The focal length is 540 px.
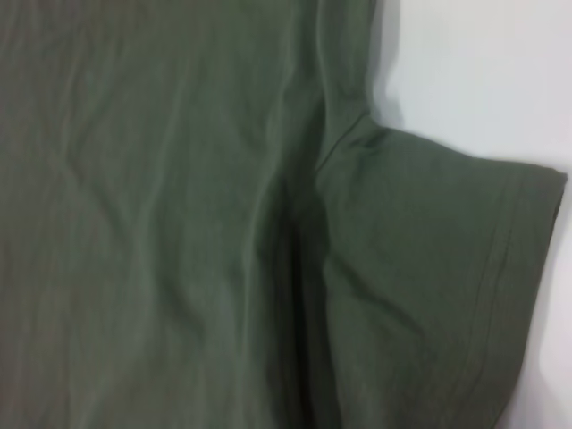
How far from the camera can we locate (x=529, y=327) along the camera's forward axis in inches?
7.92

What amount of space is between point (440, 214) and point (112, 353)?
0.201m

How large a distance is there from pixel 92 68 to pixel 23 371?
223mm

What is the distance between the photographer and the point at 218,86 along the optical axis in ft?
1.077

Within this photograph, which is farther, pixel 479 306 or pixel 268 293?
pixel 268 293

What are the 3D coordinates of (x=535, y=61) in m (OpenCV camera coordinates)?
(0.101, -0.064, 0.227)

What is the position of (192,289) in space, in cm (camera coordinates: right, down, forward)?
(-5.3, 3.9, 29.2)

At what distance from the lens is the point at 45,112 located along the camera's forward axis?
0.435 meters

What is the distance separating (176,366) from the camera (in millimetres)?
282

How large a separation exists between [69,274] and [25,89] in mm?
199

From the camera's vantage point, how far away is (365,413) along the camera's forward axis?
0.222 metres

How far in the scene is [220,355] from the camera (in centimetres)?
26.9

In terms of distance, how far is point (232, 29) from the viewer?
33.7 cm

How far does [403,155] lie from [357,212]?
0.033 m

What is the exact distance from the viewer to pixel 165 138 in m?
0.343

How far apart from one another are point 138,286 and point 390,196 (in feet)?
0.522

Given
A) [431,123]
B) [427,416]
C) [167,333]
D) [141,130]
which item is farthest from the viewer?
[141,130]

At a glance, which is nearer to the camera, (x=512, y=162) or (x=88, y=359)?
(x=512, y=162)

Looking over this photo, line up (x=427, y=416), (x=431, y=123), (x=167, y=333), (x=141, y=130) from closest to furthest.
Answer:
(x=427, y=416)
(x=431, y=123)
(x=167, y=333)
(x=141, y=130)

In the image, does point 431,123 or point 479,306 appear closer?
point 479,306

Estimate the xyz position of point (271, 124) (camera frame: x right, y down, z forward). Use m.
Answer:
(-0.011, -0.050, 0.294)

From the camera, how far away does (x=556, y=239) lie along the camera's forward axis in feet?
0.670

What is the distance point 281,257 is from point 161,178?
0.364 feet
